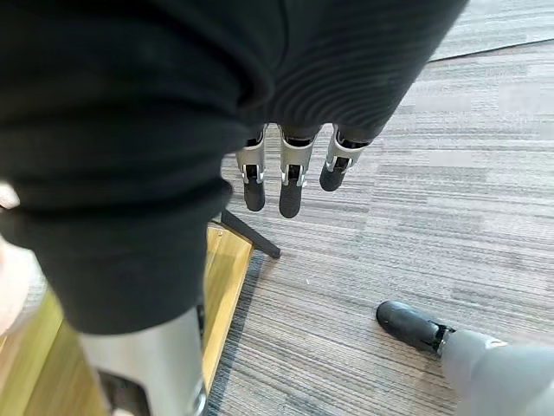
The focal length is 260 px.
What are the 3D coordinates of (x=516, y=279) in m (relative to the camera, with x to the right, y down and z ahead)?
(0.435, 0.111, 0.454)

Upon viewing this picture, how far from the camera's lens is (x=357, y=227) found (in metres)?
0.598

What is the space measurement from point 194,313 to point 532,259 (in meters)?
0.624

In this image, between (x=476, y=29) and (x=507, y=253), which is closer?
(x=507, y=253)

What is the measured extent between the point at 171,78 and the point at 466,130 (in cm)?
72.6

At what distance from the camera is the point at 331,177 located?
0.158 m

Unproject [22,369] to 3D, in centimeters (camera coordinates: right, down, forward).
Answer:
(-23.6, 14.6, 24.2)

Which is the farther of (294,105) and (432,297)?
(432,297)

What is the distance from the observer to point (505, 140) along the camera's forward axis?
1.772 feet

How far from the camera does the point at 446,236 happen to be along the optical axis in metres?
0.523

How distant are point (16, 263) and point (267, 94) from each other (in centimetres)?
28.7

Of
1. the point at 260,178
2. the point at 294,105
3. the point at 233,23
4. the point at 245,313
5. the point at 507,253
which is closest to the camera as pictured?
the point at 233,23

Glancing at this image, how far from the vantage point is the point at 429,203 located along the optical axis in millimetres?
557

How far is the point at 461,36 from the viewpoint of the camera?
0.664 metres

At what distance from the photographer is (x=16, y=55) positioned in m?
0.031

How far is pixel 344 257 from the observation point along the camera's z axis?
586mm

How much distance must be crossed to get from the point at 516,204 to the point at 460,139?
177 millimetres

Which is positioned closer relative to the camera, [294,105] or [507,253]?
[294,105]

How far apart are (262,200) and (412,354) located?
1.594ft

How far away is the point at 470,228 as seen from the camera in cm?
51.1

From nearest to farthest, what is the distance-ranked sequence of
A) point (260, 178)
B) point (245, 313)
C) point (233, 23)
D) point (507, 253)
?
point (233, 23) → point (260, 178) → point (507, 253) → point (245, 313)

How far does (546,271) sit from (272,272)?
515 millimetres

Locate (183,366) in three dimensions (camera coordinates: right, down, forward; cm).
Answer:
(-2.0, 3.5, 6.1)
